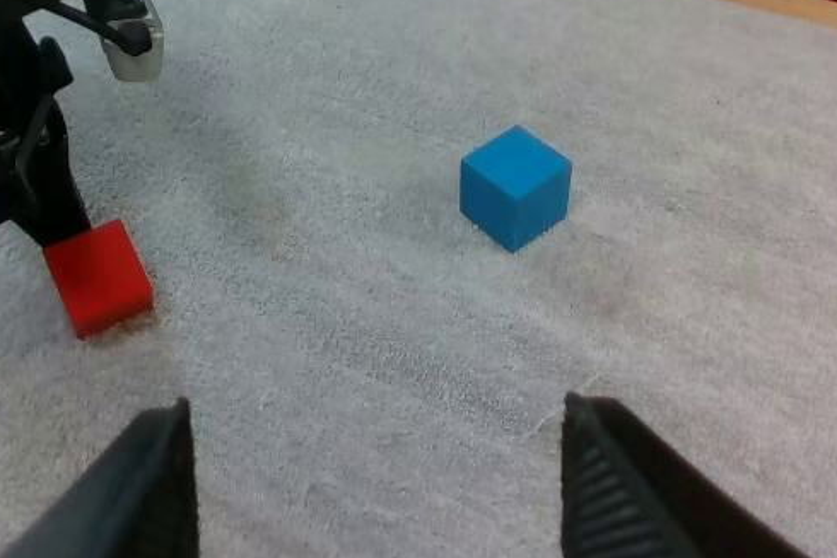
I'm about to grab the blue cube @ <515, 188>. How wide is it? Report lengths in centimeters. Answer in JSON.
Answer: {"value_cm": 5.7}
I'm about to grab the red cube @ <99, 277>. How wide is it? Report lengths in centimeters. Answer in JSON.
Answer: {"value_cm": 4.1}
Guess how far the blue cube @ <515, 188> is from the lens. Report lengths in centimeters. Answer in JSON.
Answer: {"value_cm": 51.3}
